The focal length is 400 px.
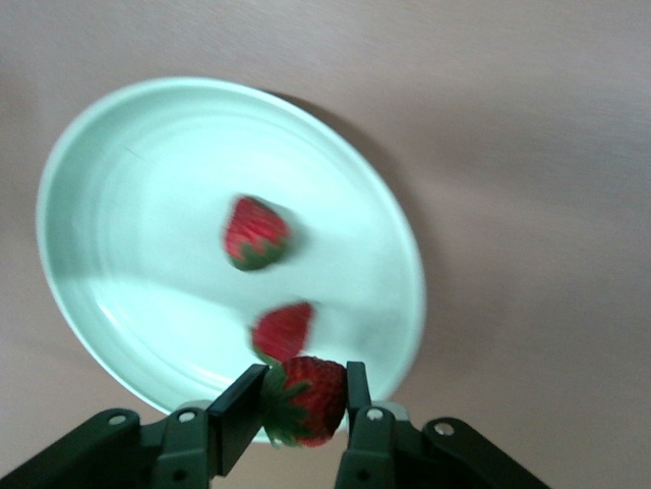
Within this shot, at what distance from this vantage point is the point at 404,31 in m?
0.158

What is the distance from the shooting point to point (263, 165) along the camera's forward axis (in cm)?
18.7

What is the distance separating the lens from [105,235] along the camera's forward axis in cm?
21.6

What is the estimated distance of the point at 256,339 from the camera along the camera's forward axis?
20.1 cm

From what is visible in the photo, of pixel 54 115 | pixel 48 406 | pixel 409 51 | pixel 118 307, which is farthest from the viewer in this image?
pixel 48 406

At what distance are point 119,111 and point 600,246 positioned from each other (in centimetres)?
22.4

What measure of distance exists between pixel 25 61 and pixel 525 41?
23.2cm

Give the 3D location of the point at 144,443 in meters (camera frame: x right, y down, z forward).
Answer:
(-0.049, 0.051, 0.103)

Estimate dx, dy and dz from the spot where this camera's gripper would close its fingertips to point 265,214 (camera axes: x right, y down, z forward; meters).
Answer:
(-0.019, -0.078, 0.020)

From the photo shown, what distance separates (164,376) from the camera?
0.796 ft

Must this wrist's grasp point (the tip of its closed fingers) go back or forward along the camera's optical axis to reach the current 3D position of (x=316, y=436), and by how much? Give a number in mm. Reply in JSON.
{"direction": "back", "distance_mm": 32}

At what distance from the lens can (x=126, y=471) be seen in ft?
0.328

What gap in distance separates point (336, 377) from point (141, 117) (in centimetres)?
14.4

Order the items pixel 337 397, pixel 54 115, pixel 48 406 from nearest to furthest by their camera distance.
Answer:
pixel 337 397
pixel 54 115
pixel 48 406

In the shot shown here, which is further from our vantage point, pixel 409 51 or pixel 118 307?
pixel 118 307

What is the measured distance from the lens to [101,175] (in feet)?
0.652

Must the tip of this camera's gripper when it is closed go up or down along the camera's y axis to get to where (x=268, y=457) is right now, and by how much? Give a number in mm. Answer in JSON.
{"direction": "down", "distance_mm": 84}

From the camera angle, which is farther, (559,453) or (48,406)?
(48,406)

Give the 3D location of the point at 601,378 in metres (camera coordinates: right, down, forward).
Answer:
(0.140, 0.066, 0.200)

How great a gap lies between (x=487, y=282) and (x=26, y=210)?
26.3 centimetres

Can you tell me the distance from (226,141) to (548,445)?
24.1cm

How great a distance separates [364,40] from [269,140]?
58 mm

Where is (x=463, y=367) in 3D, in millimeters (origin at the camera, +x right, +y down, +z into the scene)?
(73, 64, 213)

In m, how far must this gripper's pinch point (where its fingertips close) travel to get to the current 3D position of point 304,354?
0.061

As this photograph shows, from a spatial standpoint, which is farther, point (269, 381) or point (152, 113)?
point (152, 113)

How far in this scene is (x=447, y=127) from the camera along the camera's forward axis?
0.169 m

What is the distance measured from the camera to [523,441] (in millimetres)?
225
